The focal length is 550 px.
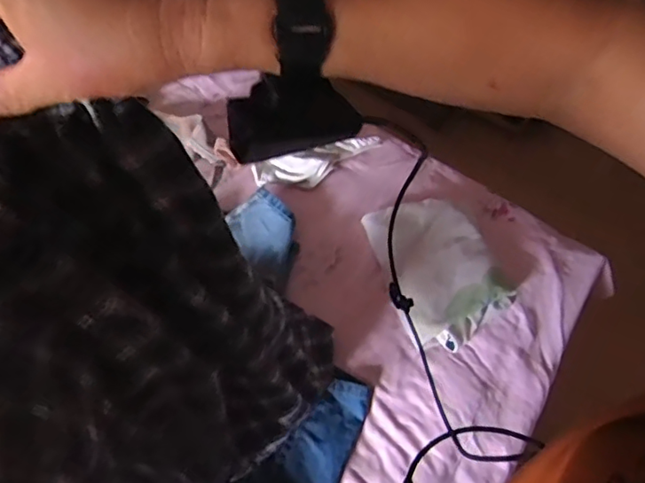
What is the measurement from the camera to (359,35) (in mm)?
264

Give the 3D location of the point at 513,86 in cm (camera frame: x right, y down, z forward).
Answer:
(10.6, -8.6, 28.6)

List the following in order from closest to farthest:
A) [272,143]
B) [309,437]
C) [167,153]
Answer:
[272,143], [167,153], [309,437]

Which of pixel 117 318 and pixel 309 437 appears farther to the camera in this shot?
pixel 309 437

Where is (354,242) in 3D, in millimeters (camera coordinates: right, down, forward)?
(59, -1, 980)

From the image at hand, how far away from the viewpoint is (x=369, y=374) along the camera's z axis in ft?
2.792

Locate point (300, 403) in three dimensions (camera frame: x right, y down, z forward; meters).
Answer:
(-0.025, 0.202, 0.724)

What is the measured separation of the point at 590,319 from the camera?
4.236 feet

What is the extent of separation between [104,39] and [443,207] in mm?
774

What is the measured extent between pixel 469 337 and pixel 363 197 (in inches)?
12.97

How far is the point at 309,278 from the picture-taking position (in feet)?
3.068

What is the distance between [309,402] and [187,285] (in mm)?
371

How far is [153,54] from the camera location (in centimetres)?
24.5

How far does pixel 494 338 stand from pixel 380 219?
10.82 inches

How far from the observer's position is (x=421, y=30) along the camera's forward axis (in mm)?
265

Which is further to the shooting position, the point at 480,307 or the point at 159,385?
the point at 480,307

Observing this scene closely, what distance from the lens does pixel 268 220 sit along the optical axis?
0.974 m

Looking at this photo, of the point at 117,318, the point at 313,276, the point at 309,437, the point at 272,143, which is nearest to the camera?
the point at 272,143

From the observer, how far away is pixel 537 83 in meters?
0.282

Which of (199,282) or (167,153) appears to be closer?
(167,153)

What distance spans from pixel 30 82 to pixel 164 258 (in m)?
0.189

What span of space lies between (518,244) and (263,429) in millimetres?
533

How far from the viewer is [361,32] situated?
0.262 metres
